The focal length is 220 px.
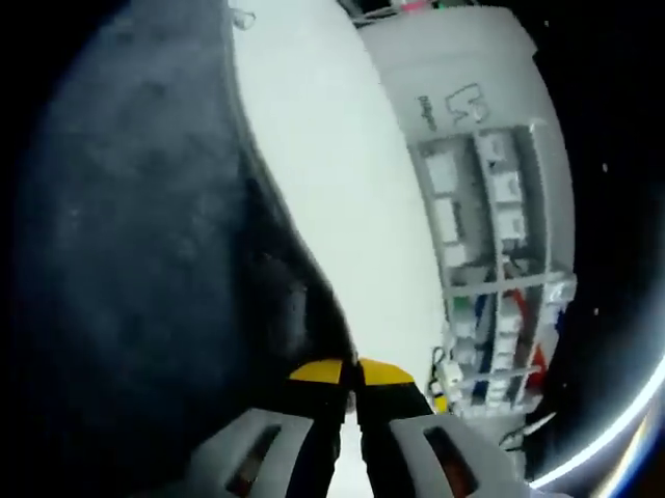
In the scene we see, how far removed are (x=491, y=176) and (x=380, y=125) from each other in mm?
1567

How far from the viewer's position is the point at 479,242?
2294 millimetres

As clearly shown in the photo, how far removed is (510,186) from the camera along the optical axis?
139.1 cm

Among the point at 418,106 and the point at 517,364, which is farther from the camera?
the point at 517,364

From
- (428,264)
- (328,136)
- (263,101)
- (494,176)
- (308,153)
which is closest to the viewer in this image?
(263,101)

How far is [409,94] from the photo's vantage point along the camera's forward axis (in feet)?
6.162

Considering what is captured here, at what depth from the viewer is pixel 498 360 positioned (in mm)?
2219

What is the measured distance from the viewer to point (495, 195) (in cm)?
151.6

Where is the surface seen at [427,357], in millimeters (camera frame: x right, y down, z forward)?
(208, 254, 500)

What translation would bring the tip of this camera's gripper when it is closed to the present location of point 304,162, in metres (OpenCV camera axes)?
(-0.048, -0.141, 0.052)

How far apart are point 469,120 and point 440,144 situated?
1.532 ft

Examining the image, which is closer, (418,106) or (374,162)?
(374,162)

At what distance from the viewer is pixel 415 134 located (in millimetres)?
2085

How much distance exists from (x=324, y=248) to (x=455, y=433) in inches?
6.44

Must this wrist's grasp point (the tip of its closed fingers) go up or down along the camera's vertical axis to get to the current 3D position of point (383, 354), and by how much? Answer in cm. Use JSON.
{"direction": "down", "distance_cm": 7.0}

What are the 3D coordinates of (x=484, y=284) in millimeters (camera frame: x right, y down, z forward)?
(1350, 255, 1845)

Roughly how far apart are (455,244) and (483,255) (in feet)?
1.876

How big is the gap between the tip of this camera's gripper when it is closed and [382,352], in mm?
156

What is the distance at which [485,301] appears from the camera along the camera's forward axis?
8.506ft

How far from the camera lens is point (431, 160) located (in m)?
1.858

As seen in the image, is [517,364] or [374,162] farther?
[517,364]

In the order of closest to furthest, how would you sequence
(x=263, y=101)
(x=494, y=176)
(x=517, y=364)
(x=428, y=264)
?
(x=263, y=101) < (x=428, y=264) < (x=494, y=176) < (x=517, y=364)

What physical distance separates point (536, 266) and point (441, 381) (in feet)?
7.642

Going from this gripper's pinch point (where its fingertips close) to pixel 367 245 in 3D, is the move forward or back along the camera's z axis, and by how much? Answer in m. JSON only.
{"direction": "forward", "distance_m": 0.141}

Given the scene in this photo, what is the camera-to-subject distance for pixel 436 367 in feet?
1.841

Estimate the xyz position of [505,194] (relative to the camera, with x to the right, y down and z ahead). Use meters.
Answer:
(1.344, -0.544, 1.454)

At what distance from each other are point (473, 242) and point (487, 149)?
1.165 m
